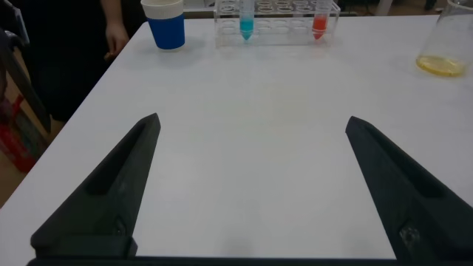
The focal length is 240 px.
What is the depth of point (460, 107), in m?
0.34
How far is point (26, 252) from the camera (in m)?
0.21
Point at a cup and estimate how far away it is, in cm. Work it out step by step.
Location: (163, 29)
Opposite edges: (149, 25), (183, 23)
Apparent size = sqrt((183 - 149)^2 + (25 - 23)^2) = 34 px
True size ≈ 6.3 cm
Depth = focal length * true size / apparent size = 240 * 6.3 / 34 = 44.5 cm
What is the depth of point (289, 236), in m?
0.22
